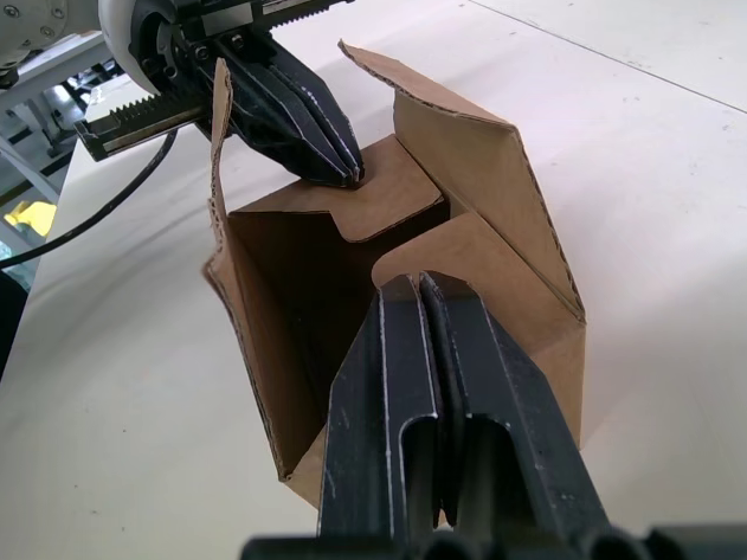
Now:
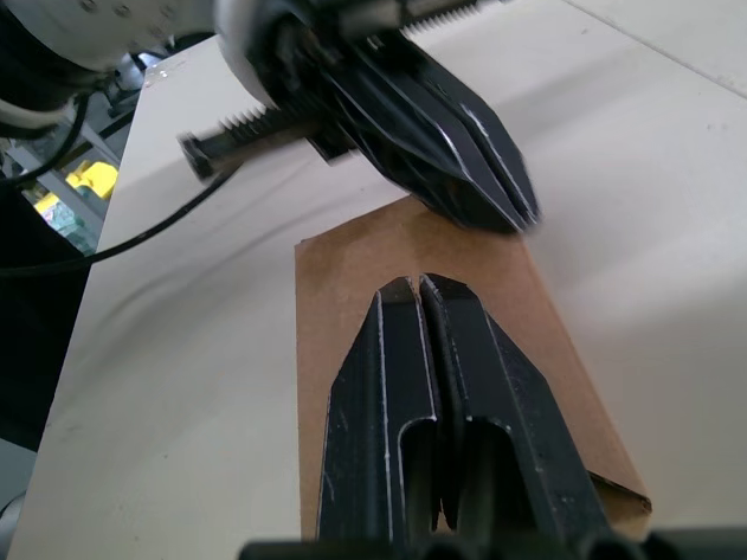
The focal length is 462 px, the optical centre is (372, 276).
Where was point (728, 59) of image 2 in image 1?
[633, 47]
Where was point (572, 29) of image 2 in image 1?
[501, 31]
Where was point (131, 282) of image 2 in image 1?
[82, 276]
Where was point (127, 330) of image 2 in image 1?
[78, 321]
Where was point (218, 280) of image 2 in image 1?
[175, 263]
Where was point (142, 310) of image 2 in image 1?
[95, 300]
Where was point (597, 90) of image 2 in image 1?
[526, 76]
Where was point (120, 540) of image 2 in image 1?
[74, 515]
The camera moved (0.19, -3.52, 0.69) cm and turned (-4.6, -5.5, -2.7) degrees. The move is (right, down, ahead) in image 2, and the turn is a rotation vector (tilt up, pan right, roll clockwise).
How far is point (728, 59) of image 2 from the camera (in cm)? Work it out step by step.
Same point in image 1: (633, 47)
Lens distortion: too large to triangulate
Estimated depth ≈ 22.5 cm
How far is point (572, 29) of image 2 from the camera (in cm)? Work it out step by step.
Same point in image 1: (501, 31)
Lens distortion: small
With the camera's turn undone = (501, 31) rotated by (4.6, 5.5, 2.7) degrees = (571, -20)
Shift in y = -20 - 29 = -49 px
Pixels from centre = -20 - 276 = -296 px
Depth = (focal length · move down - pixels from centre · move ahead) / shift = (462 · (-3.52) - (-296) · 0.69) / (-49) = (-1626.24 - (-204.24)) / (-49) = -1422 / (-49) = 29.0 cm
